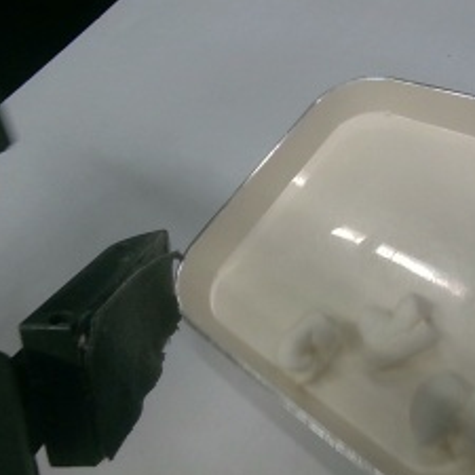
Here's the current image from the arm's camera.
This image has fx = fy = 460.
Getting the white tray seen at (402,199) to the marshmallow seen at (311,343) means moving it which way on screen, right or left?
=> Left
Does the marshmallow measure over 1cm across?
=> Yes
